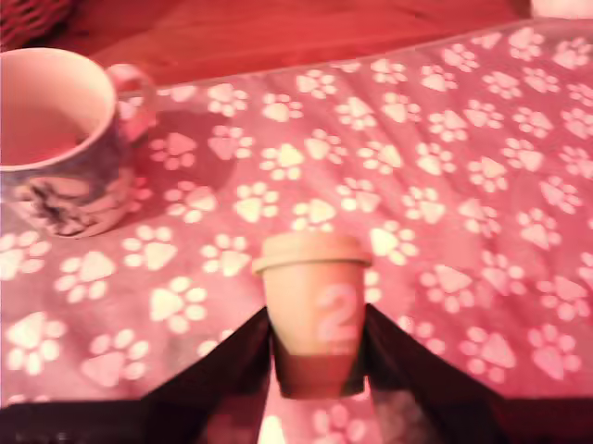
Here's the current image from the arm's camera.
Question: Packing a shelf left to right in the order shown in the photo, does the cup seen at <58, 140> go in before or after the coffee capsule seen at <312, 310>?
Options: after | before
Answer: before

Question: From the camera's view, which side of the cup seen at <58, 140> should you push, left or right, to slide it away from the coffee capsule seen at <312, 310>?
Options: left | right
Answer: right

